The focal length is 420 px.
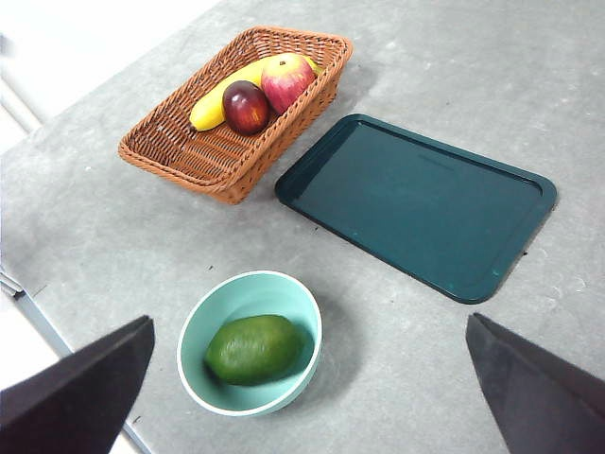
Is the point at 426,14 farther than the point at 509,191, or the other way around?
the point at 426,14

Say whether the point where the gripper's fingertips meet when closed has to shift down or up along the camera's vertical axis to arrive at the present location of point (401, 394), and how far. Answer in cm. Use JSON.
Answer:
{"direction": "down", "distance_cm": 10.6}

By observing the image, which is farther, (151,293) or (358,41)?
(358,41)

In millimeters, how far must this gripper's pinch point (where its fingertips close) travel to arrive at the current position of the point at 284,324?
235

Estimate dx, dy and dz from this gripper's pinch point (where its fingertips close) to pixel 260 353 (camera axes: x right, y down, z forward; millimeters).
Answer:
(-40, 71, 213)

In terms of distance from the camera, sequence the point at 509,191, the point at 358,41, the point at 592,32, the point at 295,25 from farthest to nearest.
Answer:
the point at 295,25 → the point at 358,41 → the point at 592,32 → the point at 509,191

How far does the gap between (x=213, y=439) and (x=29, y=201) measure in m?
0.456

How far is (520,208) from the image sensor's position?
41.5cm

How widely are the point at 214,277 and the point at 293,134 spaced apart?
0.679ft

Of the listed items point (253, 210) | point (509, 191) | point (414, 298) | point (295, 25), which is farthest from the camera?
point (295, 25)

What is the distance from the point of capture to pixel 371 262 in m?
0.422

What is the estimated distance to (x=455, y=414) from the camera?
1.066 ft

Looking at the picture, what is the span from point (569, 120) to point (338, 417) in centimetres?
39.9

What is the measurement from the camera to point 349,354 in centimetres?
37.2

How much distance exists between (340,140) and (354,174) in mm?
63

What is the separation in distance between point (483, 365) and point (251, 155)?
383mm

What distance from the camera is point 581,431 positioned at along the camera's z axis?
77 millimetres

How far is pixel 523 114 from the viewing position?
49.4 centimetres

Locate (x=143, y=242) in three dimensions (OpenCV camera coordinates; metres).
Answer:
(-0.198, 0.020, 0.508)

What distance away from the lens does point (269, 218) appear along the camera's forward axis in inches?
19.16

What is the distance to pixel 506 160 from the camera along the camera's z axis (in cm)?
46.0

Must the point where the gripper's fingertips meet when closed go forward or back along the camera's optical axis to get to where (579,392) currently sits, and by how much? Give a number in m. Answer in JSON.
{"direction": "back", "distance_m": 0.044}

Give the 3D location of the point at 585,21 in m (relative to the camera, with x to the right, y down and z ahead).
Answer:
(0.372, -0.276, 0.573)

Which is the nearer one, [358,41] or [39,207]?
[39,207]

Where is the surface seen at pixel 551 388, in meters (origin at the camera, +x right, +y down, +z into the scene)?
(0.048, 0.032, 0.085)

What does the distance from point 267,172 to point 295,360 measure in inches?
10.11

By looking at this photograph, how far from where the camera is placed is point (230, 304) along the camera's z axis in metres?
0.385
